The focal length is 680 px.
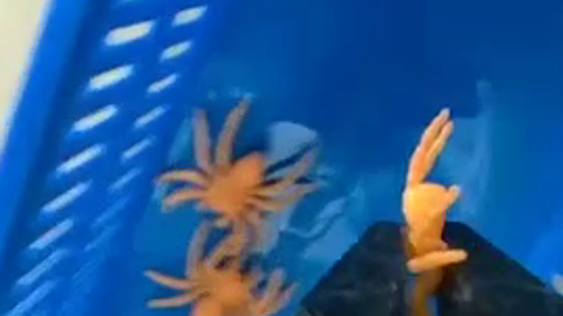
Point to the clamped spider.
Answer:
(425, 185)

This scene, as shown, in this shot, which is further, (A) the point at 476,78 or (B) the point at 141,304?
(B) the point at 141,304

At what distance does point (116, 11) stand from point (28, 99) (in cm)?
1.6

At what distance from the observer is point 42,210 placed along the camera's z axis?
102 millimetres

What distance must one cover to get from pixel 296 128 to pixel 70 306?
0.06 m

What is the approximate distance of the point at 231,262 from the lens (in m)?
0.16

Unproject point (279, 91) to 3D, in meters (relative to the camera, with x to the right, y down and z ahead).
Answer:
(0.000, -0.014, 0.142)

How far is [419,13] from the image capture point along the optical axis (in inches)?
5.23

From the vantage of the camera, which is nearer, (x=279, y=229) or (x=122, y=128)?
(x=122, y=128)

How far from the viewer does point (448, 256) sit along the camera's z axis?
0.09 m

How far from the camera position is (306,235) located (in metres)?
0.15

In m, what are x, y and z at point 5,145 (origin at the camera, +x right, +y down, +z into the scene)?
(-0.034, -0.002, 0.089)

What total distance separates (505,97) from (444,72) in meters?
0.01

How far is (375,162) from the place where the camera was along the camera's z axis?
14.6cm

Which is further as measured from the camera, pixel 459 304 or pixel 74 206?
pixel 74 206

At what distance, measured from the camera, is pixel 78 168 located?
4.24 inches

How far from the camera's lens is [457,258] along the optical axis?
88 millimetres

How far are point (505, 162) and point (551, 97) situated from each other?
0.02 metres
